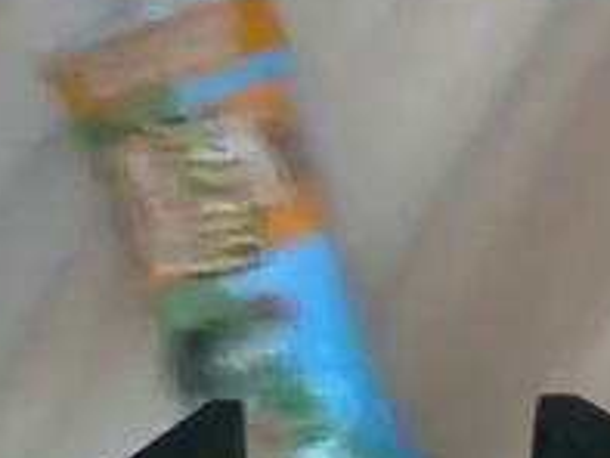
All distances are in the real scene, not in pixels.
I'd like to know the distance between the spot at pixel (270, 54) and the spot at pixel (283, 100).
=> 0.3 inches
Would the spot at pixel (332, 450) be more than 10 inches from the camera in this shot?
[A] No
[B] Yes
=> A
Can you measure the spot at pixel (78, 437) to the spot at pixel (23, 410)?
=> 0.5 inches
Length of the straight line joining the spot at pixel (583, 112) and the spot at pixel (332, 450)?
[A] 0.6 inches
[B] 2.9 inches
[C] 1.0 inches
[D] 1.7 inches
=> B
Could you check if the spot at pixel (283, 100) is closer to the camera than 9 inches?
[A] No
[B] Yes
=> B
